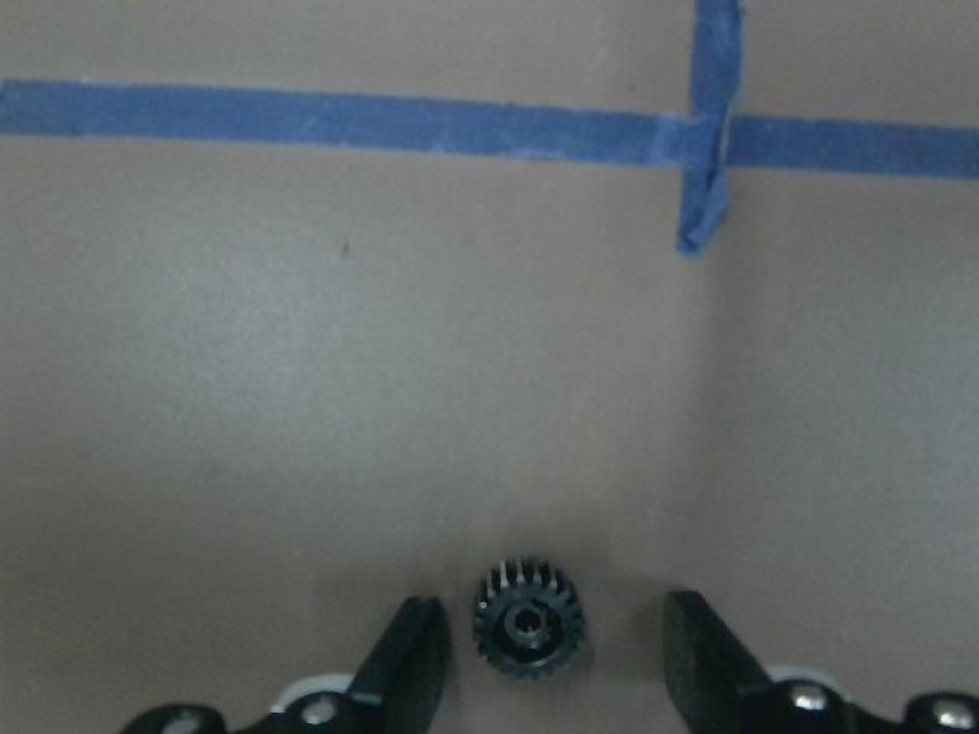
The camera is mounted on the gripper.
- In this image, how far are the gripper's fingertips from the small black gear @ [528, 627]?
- 0.018m.
